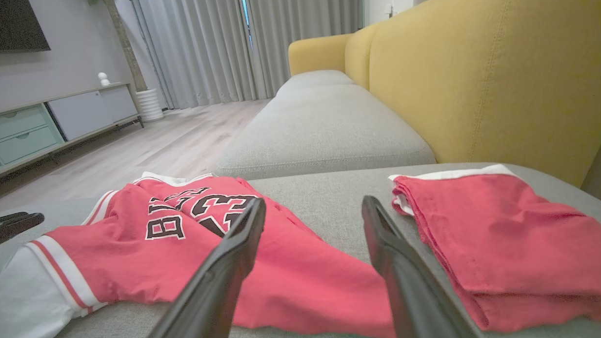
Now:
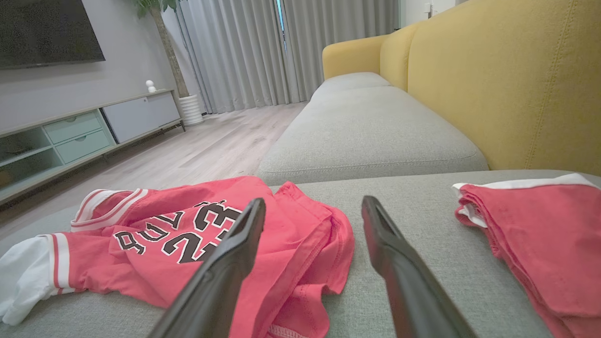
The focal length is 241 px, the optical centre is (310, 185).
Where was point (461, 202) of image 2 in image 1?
[394, 192]
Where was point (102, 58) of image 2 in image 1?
[46, 48]
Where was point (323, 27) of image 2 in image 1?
[289, 23]
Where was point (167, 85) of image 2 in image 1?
[122, 78]
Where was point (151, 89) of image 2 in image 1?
[105, 83]
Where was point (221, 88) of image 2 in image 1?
[183, 82]
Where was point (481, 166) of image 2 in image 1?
[429, 160]
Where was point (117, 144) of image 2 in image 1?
[66, 142]
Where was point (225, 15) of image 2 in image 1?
[186, 6]
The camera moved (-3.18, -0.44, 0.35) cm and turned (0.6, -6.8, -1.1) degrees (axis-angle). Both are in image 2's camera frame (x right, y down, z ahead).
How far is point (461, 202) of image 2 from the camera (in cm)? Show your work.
Match in image 1: (394, 192)
Lens distortion: small
Without the rotation = (394, 192) rotated by (-0.6, 6.8, 1.1) degrees = (427, 197)
Shift in x = 427 - 461 = -34 px
Pixels from centre = 427 - 310 = 117 px
Depth = (focal length * move right - pixels from centre * move ahead) / shift = (241 * (-3.18) - 117 * 0.35) / (-34) = (-766.38 - 40.95) / (-34) = -807.33 / (-34) = 23.7 cm
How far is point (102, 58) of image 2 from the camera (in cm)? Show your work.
Match in image 1: (46, 48)
Lens distortion: too large to triangulate
Estimated depth: about 215.2 cm
